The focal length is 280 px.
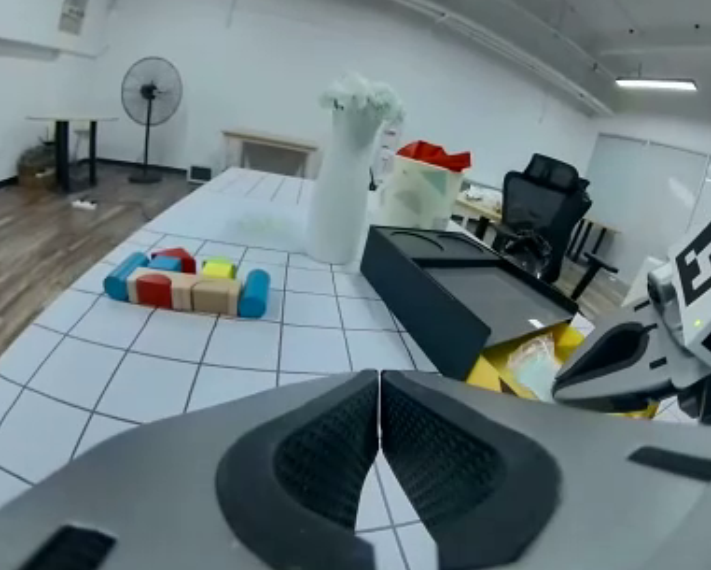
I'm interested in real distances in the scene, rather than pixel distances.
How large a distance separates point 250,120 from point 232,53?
2.933 ft

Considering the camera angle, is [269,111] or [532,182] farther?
[269,111]

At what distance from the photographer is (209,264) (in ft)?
1.054

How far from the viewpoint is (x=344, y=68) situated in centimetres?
288.1

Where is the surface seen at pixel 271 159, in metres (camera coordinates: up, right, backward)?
(1.508, -1.060, -3.184)

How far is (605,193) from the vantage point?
3.678 meters

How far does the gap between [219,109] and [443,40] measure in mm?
3131

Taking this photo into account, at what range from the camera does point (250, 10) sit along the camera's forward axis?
2.355 metres

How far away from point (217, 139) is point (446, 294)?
3.806 m

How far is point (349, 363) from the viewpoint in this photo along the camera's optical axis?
0.283 m

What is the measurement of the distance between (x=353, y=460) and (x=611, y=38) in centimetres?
569.0

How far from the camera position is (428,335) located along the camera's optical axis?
308mm

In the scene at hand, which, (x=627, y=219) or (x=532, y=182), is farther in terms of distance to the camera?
(x=627, y=219)

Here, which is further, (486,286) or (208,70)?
(208,70)

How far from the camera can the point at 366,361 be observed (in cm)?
29.0

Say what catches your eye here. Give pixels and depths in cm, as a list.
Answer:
- white vase (342,176): 40.1 cm

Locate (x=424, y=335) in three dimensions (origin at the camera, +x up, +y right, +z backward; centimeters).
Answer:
(-5.8, 7.7, -31.4)

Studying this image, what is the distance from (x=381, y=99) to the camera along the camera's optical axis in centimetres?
33.0
